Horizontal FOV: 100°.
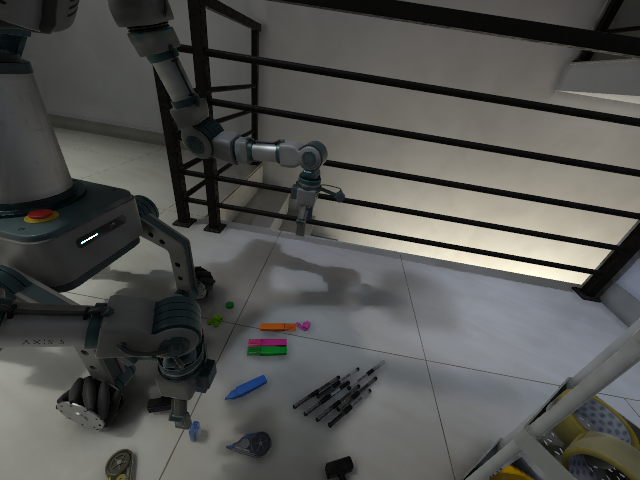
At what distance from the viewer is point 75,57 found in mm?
1954

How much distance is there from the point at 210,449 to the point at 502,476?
571 millimetres

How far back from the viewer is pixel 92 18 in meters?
1.816

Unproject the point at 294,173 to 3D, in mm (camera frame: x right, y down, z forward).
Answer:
(-212, -553, 2217)

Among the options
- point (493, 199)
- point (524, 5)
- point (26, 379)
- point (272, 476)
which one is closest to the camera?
point (272, 476)

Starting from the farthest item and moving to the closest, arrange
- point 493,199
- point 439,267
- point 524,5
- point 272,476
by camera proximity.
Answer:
point 493,199 → point 524,5 → point 439,267 → point 272,476

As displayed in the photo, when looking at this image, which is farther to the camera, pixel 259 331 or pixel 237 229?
pixel 237 229

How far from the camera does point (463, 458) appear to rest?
0.612 m

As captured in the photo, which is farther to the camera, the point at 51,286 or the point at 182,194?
the point at 182,194

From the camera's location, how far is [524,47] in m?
1.633

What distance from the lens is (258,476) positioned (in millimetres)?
537

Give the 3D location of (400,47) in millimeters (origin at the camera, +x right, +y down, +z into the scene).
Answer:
(514, -1230, 1703)

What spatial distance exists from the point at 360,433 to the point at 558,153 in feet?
7.636

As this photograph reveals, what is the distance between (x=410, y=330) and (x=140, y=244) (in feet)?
3.626

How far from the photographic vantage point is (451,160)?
6.630 ft

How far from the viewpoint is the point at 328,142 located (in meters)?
2.057

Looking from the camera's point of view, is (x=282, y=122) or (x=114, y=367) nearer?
(x=114, y=367)

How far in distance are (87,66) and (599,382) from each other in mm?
3018

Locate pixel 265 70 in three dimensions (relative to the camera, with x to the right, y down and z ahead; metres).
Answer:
(-0.379, -1.180, 1.856)

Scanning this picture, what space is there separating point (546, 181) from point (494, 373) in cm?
189.2

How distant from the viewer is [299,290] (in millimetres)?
1000

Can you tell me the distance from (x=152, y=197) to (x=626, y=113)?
2.991 metres

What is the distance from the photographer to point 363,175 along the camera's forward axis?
7.082 feet
